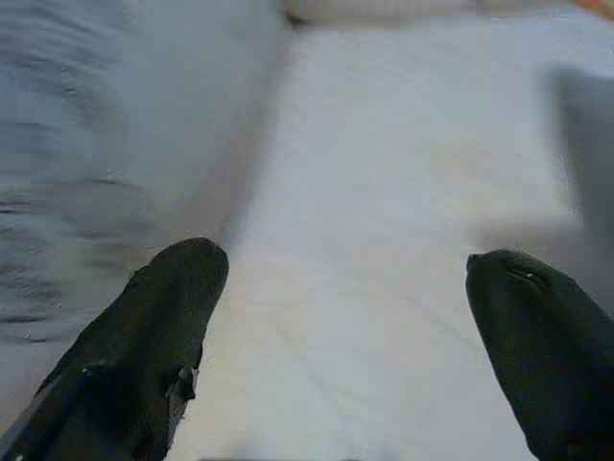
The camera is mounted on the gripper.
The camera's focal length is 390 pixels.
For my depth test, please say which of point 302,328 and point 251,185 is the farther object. point 251,185
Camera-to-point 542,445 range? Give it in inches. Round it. about 3 in
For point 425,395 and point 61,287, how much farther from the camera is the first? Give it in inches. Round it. about 2 in
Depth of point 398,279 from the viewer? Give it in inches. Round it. about 13 in
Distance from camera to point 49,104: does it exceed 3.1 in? yes
